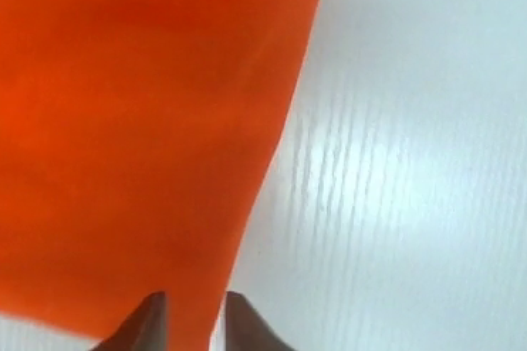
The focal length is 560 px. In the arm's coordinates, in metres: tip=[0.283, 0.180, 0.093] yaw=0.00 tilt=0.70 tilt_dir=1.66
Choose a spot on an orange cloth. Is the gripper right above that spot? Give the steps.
Orange cloth: at (47, 80)
Where the gripper would land: (207, 245)
Error right in the picture ~ -0.061 m
Error up in the picture ~ 0.065 m
Picture right, in the arm's axes = (cos(yaw), sin(yaw)) = (cos(0.00), sin(0.00)) = (1.000, 0.000)
Picture up, in the arm's axes = (-sin(yaw), cos(yaw)) = (0.000, 1.000)
Move = error right * picture right + error up * picture up = -0.061 * (1.000, 0.000) + 0.065 * (0.000, 1.000) = (-0.061, 0.065) m
Target = tip + move = (0.283, 0.180) + (-0.061, 0.065) = (0.222, 0.245) m
Distance to move = sqrt((-0.061)**2 + 0.065**2) = 0.089 m
Lined up (within 0.02 m)? 0.089 >= 0.02, so no
